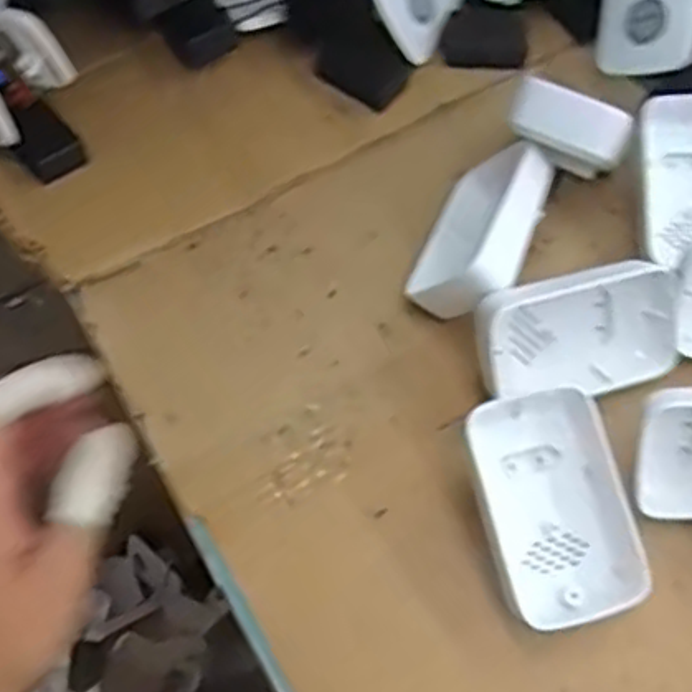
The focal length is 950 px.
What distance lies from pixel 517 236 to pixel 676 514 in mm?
148

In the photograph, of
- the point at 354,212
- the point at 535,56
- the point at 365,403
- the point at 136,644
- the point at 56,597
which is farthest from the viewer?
the point at 136,644

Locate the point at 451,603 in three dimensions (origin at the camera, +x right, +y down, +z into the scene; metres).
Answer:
(0.046, 0.112, 0.413)

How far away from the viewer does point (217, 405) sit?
1.517 feet

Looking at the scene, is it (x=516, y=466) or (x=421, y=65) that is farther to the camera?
(x=421, y=65)

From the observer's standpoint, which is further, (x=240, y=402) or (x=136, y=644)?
(x=136, y=644)

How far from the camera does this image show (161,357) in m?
0.475

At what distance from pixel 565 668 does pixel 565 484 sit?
7.8 centimetres

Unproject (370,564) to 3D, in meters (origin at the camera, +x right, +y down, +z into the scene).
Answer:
(0.011, 0.097, 0.425)

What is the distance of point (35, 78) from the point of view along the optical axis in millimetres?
511

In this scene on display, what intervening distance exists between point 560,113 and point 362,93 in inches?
5.46

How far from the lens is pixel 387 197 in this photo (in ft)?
1.727

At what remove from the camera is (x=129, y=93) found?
0.553 metres

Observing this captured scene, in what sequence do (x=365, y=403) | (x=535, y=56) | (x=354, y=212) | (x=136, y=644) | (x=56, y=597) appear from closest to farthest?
(x=56, y=597) → (x=365, y=403) → (x=354, y=212) → (x=535, y=56) → (x=136, y=644)

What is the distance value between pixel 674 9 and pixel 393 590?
352 mm

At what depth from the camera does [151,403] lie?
0.462 metres

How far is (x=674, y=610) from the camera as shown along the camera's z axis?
16.04 inches

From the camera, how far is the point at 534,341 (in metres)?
0.461

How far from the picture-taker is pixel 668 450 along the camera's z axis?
1.425 ft

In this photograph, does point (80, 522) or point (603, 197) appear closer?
point (80, 522)

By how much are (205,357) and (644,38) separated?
11.92 inches

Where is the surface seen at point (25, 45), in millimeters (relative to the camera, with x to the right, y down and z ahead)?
(-164, -154, 488)

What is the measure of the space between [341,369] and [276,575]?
10.7cm
